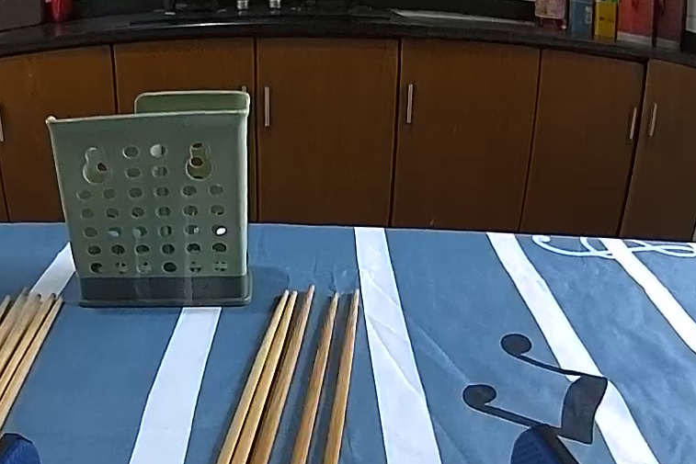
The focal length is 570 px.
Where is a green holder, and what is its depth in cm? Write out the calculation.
Pixel: (154, 204)
Edge pixels: (60, 201), (247, 199)
Apparent size = √((247 − 60)² + (201 − 199)²) = 187 px
True size ≈ 13.1 cm
Depth = focal length × true size ÷ apparent size = 570 × 13.1 ÷ 187 = 39.9 cm
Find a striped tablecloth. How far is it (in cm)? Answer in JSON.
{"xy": [693, 410], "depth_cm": 29.5}
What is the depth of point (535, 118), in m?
1.486
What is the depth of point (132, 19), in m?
1.540
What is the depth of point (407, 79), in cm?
144.3
